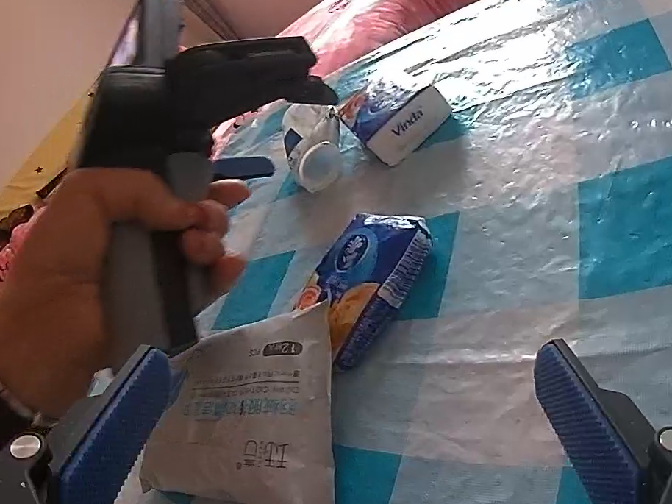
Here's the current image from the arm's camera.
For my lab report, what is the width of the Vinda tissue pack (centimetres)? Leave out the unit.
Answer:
5.0
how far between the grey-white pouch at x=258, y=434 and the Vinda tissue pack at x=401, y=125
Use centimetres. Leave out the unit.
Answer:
17.9
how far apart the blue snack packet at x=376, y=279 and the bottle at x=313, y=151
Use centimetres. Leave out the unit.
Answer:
12.5
